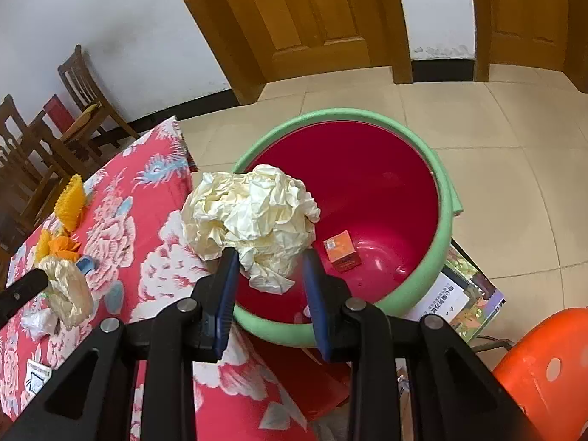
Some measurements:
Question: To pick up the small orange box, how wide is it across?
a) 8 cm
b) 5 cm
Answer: b

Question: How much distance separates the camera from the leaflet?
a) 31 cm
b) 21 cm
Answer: a

